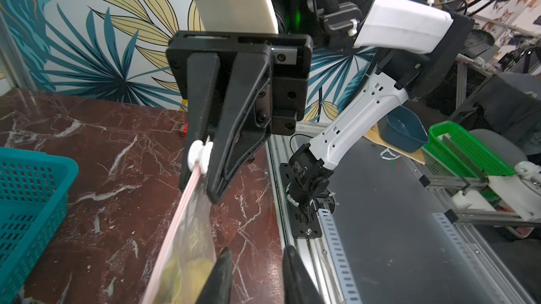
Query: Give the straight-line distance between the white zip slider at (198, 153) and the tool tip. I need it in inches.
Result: 2.1 in.
